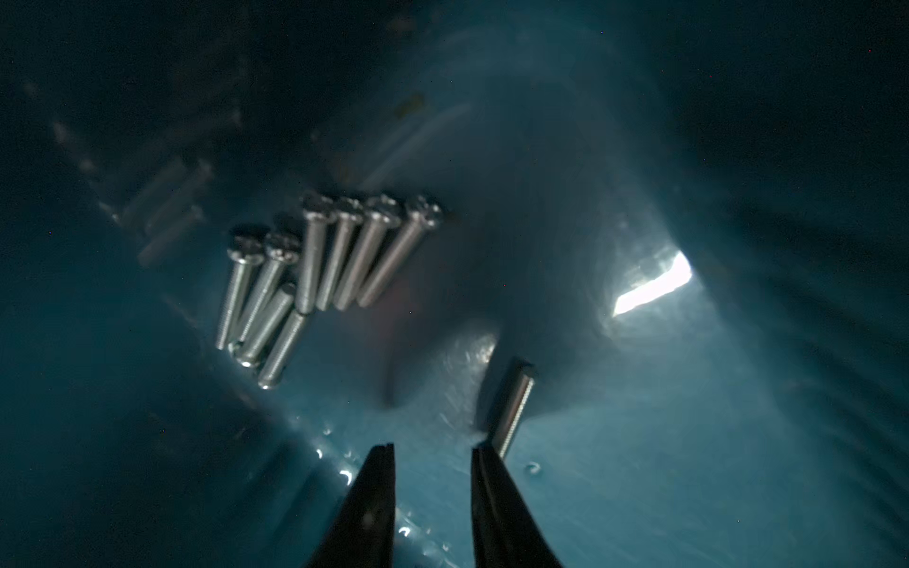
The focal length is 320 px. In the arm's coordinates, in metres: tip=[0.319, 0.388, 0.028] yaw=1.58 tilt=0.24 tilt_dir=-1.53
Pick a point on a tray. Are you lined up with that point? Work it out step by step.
Tray: pixel (639, 466)
Spot straight below the gripper: (457, 421)
Offset right in the picture ≈ 0.059 m
Offset up in the picture ≈ -0.005 m
Picture right, in the arm's axes = (cos(yaw), sin(yaw)) = (cos(1.58), sin(1.58)) = (-0.009, 1.000)
Picture up, in the arm's axes = (-sin(yaw), cos(yaw)) = (-1.000, -0.009)
Move = offset right · picture right + offset up · picture up = 0.059 · (-0.009, 1.000) + (-0.005) · (-1.000, -0.009) = (0.004, 0.059) m
New position = tip + move = (0.319, 0.388) + (0.004, 0.059) = (0.323, 0.447) m
Length of the move = √(0.004² + 0.059²) = 0.059 m
Lined up (within 0.02 m)? 0.059 ≥ 0.02, so no
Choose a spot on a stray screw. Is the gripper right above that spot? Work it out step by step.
Stray screw: pixel (514, 407)
Spot straight below the gripper: (457, 421)
Offset right in the picture ≈ 0.019 m
Offset up in the picture ≈ 0.011 m
Picture right, in the arm's axes = (cos(yaw), sin(yaw)) = (cos(1.58), sin(1.58)) = (-0.009, 1.000)
Picture up, in the arm's axes = (-sin(yaw), cos(yaw)) = (-1.000, -0.009)
Move = offset right · picture right + offset up · picture up = 0.019 · (-0.009, 1.000) + 0.011 · (-1.000, -0.009) = (-0.011, 0.019) m
New position = tip + move = (0.319, 0.388) + (-0.011, 0.019) = (0.308, 0.407) m
Length of the move = √((-0.011)² + 0.019²) = 0.022 m
Lined up (within 0.02 m)? 0.022 ≥ 0.02, so no
